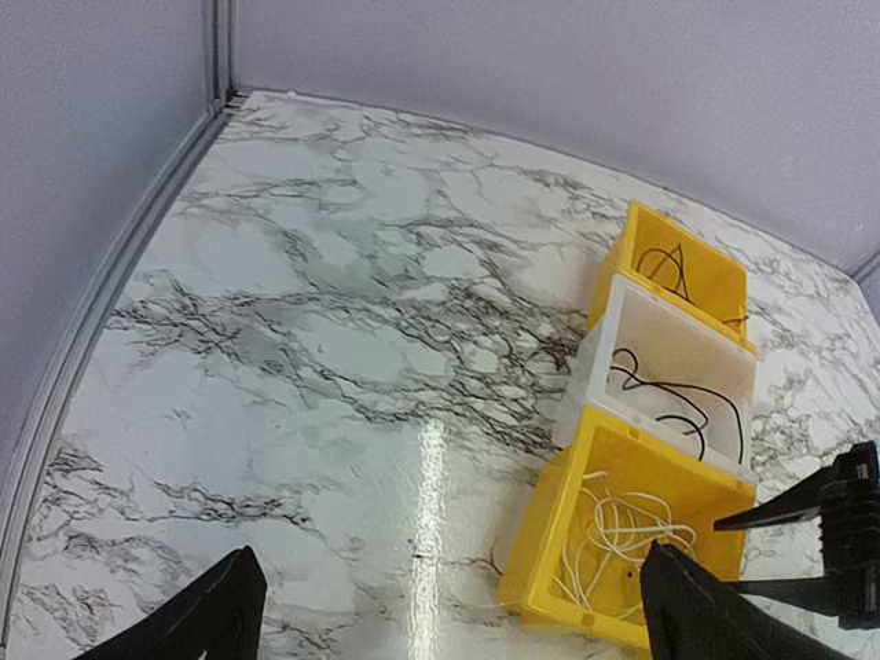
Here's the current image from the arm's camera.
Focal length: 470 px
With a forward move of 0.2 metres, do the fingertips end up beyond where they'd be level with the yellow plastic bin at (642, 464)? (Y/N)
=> Y.
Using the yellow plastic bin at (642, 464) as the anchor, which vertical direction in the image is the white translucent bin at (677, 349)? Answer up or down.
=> Up.
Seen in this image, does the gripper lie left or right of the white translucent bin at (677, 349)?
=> Left.
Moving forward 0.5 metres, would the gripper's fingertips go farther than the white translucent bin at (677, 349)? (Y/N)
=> Y.
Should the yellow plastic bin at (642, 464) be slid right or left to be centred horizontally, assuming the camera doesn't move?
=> Left.
